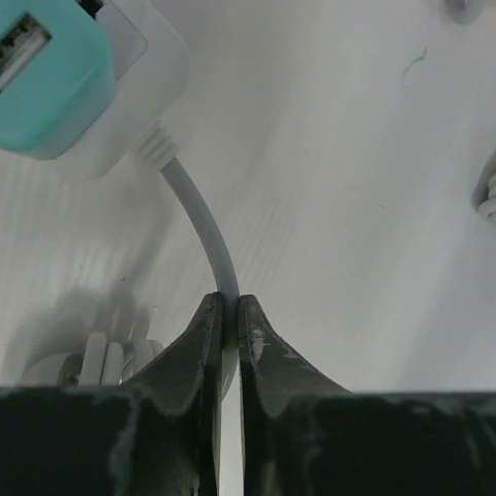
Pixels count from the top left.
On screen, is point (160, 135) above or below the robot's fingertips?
Above
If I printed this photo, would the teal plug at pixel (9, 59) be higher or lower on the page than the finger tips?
Higher
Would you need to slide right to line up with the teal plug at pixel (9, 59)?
No
